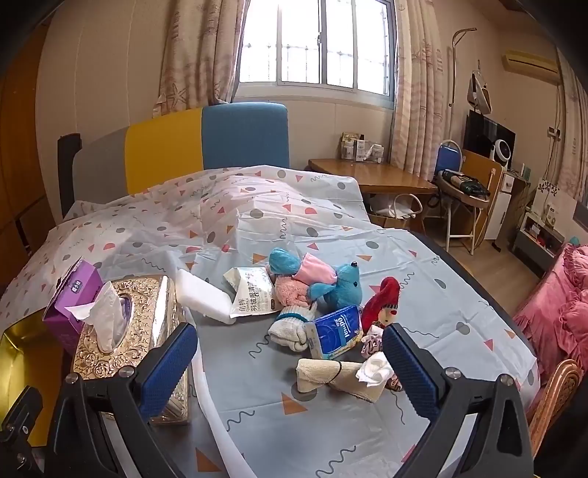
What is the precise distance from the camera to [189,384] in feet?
0.74

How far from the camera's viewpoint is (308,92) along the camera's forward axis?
108.2cm

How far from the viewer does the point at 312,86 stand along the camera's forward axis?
1.07 meters

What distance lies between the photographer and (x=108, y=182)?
768mm

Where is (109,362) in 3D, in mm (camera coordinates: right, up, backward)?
(-168, -99, -144)

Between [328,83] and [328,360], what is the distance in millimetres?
1490

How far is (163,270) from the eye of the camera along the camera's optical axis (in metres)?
0.41

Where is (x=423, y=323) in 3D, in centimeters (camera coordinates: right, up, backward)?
(22.4, -11.1, -31.6)

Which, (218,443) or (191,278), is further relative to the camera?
(191,278)

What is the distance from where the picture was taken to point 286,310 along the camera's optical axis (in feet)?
0.98

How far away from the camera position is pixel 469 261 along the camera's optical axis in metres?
1.31

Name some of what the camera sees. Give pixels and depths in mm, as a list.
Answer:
- tissue box (136, 327): 184 mm
- red-capped doll (384, 303): 282 mm
- blue tissue pack (336, 332): 260 mm
- blue plush (336, 288): 319 mm
- cream cloth roll (331, 377): 223 mm
- printed packet (254, 294): 334 mm

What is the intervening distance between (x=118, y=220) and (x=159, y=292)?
1.765 feet

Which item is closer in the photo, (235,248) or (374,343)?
(374,343)

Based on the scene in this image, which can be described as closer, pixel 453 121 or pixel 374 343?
pixel 374 343

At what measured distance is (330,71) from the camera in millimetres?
1049

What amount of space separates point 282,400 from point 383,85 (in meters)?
1.84

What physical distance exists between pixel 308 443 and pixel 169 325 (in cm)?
20.1
